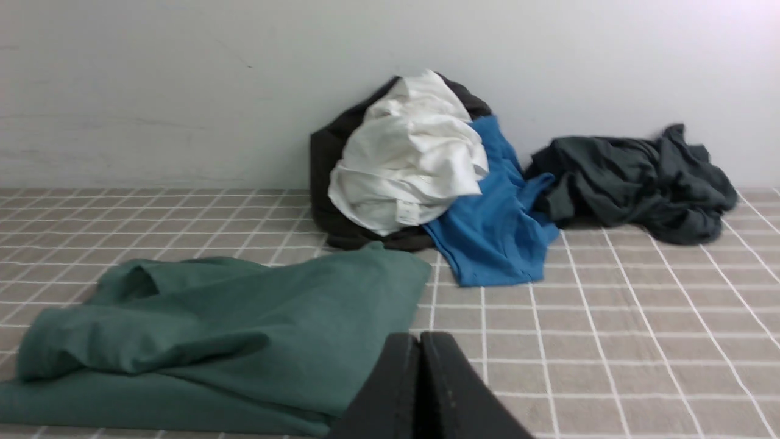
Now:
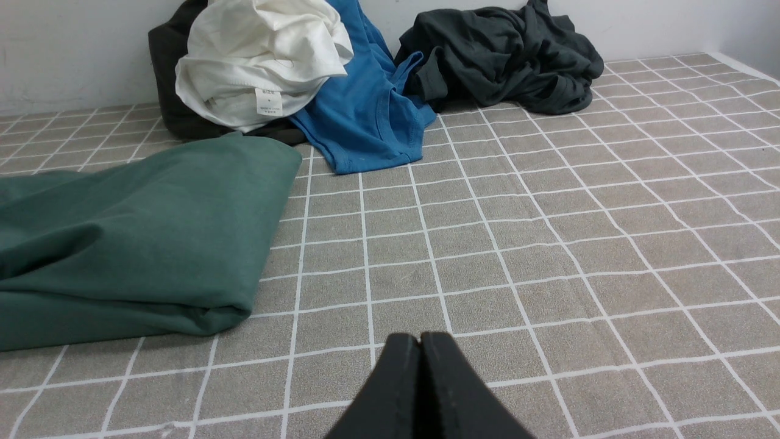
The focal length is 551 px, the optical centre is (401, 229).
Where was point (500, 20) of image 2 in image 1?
[635, 152]
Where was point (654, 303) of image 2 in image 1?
out of view
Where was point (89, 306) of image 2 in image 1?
[251, 403]
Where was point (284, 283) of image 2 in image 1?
hidden
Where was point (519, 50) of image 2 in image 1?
[651, 182]
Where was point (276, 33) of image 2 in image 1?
[423, 153]
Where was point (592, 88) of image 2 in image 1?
[723, 219]
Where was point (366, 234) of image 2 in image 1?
[487, 356]
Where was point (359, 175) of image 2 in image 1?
[482, 290]
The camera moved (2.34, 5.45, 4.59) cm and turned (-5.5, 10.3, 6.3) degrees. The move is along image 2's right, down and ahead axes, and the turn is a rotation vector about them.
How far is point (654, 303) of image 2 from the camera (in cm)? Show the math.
Match in image 1: out of view, so can't triangulate
Estimated depth: about 34.3 cm
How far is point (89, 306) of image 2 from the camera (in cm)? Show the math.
Match in image 1: (251, 403)
Lens distortion: small
With the camera's turn undone = (251, 403) rotated by (5.5, -10.3, -6.3) degrees = (162, 377)
Shift in x = 162 - 89 = 73 px
Pixels from centre = 162 - 401 = -239 px
Depth = (focal length * move right - pixels from centre * move ahead) / shift = (551 * 2.34 - (-239) * 4.59) / 73 = (1289.34 - (-1097.01)) / 73 = 2386.35 / 73 = 32.7 cm
